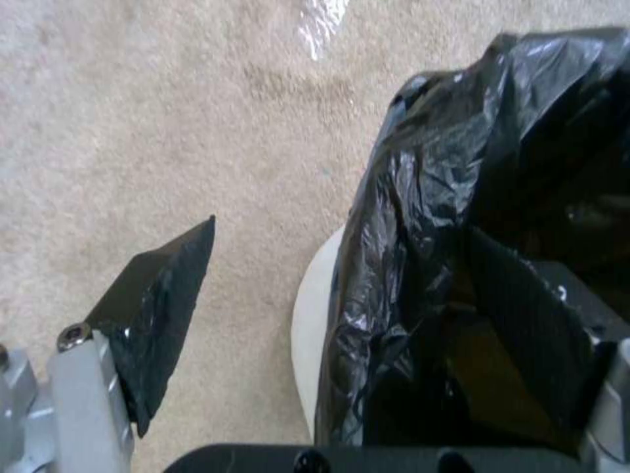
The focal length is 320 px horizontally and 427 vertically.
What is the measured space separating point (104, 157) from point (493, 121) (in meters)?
0.360

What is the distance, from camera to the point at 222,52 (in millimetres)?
369

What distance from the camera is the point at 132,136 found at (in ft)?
1.120

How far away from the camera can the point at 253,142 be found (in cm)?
37.1

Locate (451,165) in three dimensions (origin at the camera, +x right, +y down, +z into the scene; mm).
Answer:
(50, -19, 116)

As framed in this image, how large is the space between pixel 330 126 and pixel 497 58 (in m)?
0.282

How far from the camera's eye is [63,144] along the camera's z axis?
0.328 m

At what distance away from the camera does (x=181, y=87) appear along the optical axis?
0.357 meters

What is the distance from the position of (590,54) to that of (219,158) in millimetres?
319

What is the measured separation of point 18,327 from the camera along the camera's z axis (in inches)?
12.53

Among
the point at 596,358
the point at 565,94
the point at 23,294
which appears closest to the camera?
the point at 596,358

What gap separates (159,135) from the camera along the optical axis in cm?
34.8

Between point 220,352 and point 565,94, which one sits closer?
point 565,94

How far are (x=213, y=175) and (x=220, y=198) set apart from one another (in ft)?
0.068

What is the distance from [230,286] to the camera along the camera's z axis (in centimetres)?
35.8

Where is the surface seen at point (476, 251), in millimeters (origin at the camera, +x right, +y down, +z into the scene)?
(64, 5, 126)

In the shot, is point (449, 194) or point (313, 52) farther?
point (313, 52)

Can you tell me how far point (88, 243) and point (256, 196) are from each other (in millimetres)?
176

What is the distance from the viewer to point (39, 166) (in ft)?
1.063

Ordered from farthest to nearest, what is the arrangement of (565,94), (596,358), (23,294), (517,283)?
(23,294) → (565,94) → (517,283) → (596,358)

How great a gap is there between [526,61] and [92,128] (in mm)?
380

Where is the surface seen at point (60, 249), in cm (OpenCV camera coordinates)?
(-26.1, 1.1, 32.5)

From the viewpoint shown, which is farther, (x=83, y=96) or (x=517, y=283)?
(x=83, y=96)
